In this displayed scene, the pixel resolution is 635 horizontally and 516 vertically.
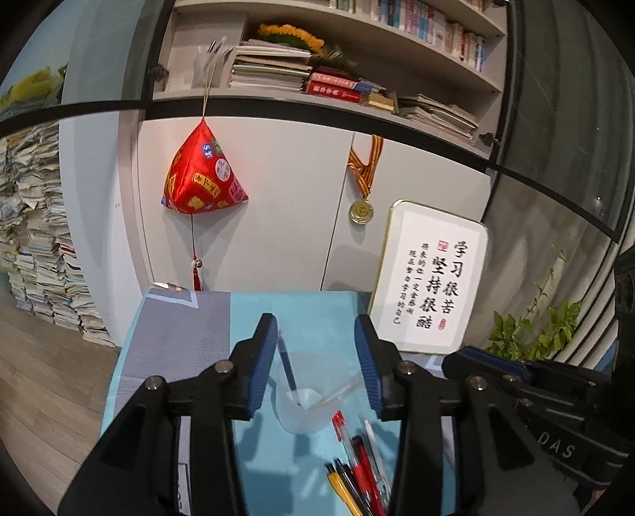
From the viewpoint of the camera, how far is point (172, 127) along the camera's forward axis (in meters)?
0.42

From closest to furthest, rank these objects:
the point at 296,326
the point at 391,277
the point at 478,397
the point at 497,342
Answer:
the point at 478,397 → the point at 391,277 → the point at 296,326 → the point at 497,342

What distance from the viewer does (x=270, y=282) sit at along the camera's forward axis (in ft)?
2.28

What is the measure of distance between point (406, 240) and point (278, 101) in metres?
0.41

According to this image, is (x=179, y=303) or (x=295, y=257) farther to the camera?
(x=295, y=257)

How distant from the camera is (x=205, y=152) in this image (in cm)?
40.0

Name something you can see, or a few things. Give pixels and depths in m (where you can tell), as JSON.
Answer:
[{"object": "dark blue pen", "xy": [286, 363], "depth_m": 0.226}, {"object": "red ornament", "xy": [203, 174], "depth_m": 0.387}, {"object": "medal", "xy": [361, 210], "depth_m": 0.613}, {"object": "clear pen", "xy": [341, 392]}, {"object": "framed calligraphy sign", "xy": [430, 278], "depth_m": 0.361}, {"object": "clear plastic cup", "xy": [298, 409]}]

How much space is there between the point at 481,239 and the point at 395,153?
1.063 feet

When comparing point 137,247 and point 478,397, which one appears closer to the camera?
point 478,397

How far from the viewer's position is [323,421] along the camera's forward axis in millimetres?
223

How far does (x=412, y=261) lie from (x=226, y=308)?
12.58 inches

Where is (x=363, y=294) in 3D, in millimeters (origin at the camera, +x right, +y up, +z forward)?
(92, -73, 498)

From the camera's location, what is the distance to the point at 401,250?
358 mm

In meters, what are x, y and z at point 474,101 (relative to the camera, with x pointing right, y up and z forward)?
(0.580, 0.591, 0.627)

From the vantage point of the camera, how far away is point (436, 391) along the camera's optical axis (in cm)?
6.2

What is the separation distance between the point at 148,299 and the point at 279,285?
398 millimetres

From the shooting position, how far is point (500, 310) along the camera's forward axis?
2.351 ft

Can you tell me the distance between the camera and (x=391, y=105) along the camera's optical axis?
0.56 m
